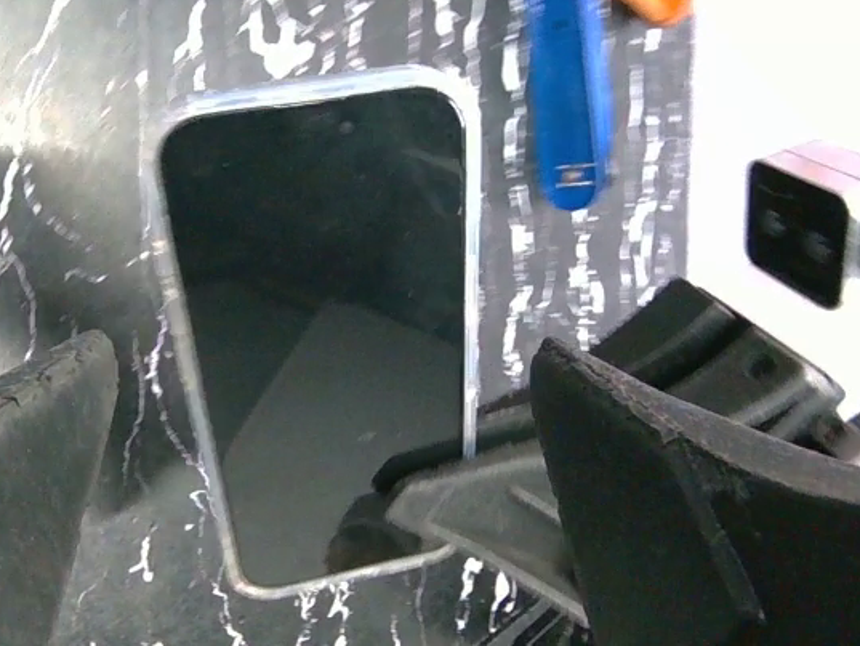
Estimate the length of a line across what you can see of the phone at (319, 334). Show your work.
Real span ~ 7.4 cm
Endpoints: (177, 353), (476, 315)
Span in pixels = sqrt((476 - 177)**2 + (353 - 315)**2) = 301 px
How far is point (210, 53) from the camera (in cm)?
25.2
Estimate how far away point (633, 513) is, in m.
0.100
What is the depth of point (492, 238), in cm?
39.9
